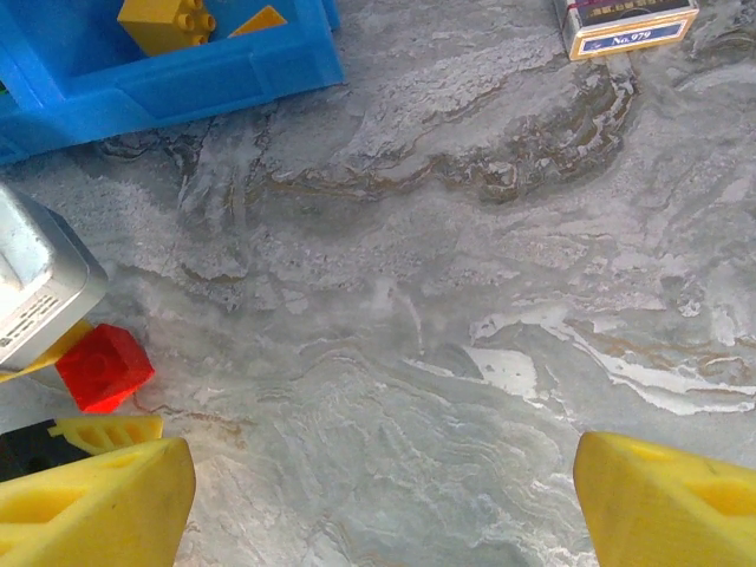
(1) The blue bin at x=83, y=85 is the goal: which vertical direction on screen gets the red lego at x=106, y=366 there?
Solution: up
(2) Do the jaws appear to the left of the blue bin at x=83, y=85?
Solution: no
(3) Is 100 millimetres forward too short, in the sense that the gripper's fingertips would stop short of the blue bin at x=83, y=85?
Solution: yes
